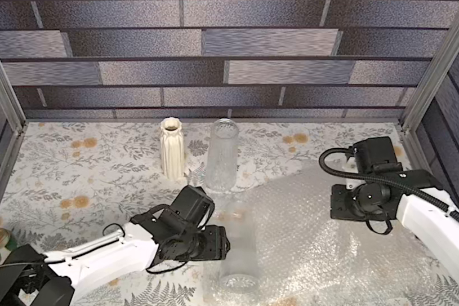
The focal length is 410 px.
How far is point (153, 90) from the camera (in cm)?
119.3
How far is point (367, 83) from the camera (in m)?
1.178
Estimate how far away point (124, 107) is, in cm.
124.2
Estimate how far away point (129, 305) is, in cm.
88.5
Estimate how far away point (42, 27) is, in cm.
103.4
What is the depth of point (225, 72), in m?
1.154
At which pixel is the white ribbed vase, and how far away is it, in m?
(172, 128), 0.987 m
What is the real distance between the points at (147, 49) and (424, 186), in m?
0.756
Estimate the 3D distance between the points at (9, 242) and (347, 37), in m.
0.954
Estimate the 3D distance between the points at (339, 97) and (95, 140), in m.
0.734
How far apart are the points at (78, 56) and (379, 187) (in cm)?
82.4
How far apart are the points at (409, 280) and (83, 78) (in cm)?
96.4
